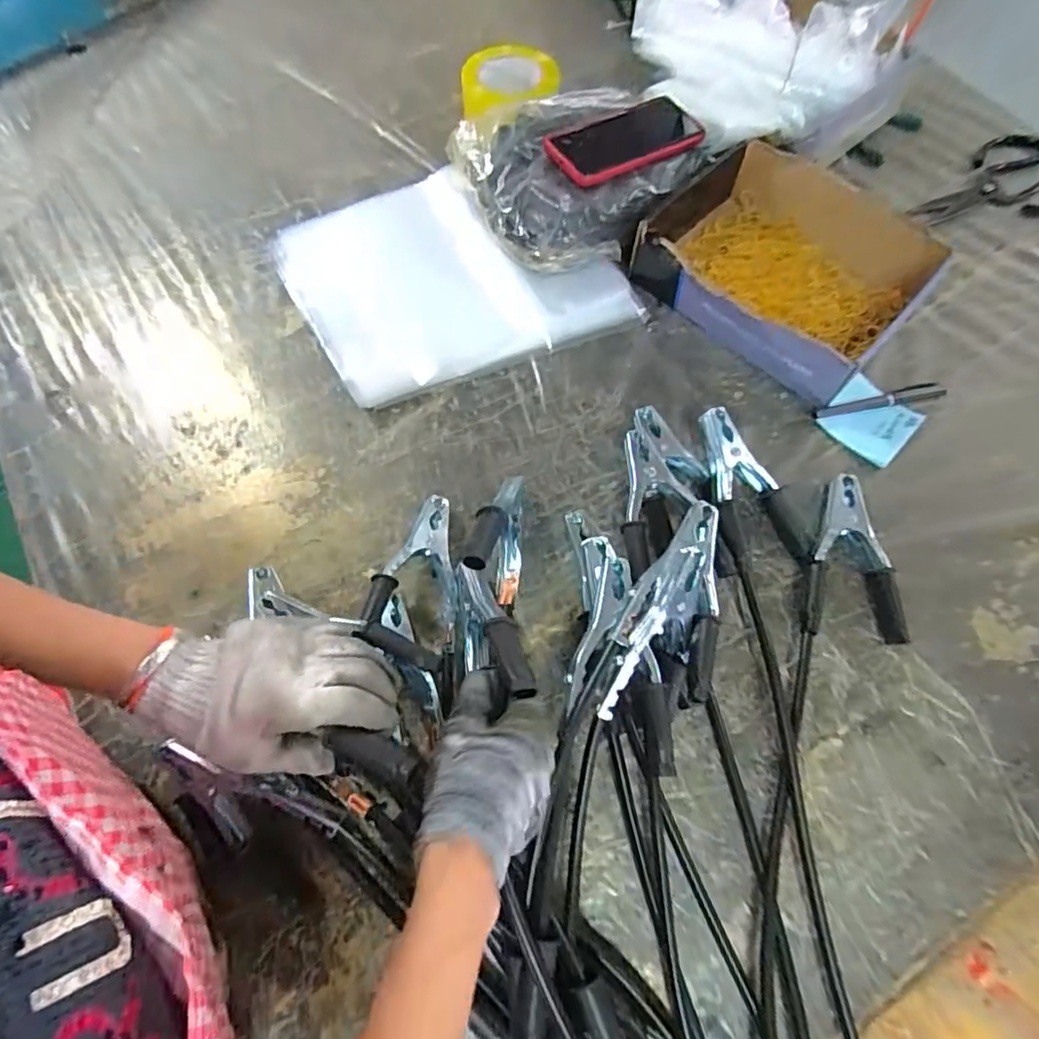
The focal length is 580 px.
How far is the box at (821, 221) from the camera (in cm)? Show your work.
Opposite edges: (676, 192), (889, 336)
True size across the line of sight: about 26.5 cm
Size in pixels = sqrt((889 - 676)^2 + (336 - 192)^2) = 257 px
Depth = focal length * true size / size in pixels = 580 * 26.5 / 257 = 59.8 cm
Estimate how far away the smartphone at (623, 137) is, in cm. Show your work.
Opposite edges: (556, 167), (692, 118)
True size across the line of sight: about 15.2 cm
Size in pixels = sqrt((692 - 556)^2 + (167 - 118)^2) = 145 px
Depth = focal length * true size / size in pixels = 580 * 15.2 / 145 = 60.8 cm
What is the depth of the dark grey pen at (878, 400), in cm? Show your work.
Opposite edges: (812, 415), (945, 388)
True size across the line of sight: about 13.1 cm
Size in pixels = sqrt((945 - 812)^2 + (415 - 388)^2) = 136 px
Depth = focal length * true size / size in pixels = 580 * 13.1 / 136 = 55.9 cm
